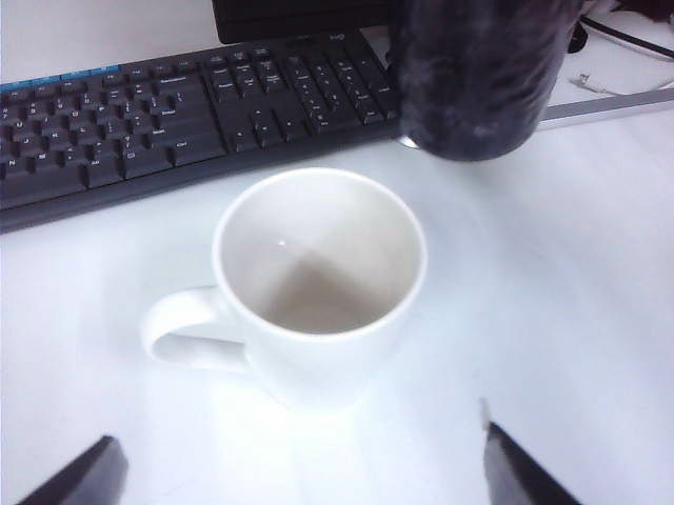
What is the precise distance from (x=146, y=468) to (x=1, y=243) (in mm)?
188

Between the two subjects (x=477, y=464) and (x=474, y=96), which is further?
(x=477, y=464)

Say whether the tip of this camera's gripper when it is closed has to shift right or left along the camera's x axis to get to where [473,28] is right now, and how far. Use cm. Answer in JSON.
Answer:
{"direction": "right", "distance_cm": 5.0}

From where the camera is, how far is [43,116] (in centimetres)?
35.7

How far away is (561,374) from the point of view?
11.61 inches

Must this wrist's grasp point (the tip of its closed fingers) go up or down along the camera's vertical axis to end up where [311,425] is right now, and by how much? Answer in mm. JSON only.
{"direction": "down", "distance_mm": 59}

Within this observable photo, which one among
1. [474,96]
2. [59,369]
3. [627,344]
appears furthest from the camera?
[627,344]

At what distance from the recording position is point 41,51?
0.432 metres

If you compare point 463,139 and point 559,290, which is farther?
point 559,290

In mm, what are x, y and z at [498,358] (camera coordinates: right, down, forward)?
(95, 65, 298)

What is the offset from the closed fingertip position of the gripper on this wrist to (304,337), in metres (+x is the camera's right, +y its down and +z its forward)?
(-0.005, -0.009, 0.073)

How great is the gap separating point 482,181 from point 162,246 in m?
0.245

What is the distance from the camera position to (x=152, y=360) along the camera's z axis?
0.933 ft

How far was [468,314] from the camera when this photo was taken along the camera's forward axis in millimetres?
314

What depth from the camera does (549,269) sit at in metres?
0.337

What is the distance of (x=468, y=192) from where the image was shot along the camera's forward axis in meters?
0.373

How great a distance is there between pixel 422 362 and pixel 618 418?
11.7 cm

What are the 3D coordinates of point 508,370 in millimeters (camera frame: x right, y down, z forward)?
(99, 72, 294)

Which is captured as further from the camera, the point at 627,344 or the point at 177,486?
the point at 627,344

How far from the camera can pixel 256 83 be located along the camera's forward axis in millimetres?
389

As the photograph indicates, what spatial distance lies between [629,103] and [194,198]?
15.15 inches

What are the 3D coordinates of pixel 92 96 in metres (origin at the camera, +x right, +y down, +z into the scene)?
(-0.196, -0.122, 0.371)

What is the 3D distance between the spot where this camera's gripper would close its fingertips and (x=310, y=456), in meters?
0.181

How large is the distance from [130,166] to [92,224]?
48 mm

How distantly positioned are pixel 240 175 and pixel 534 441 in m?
0.269

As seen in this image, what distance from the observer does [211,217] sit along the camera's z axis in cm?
34.5

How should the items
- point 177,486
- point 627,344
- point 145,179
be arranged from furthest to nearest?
point 145,179, point 627,344, point 177,486
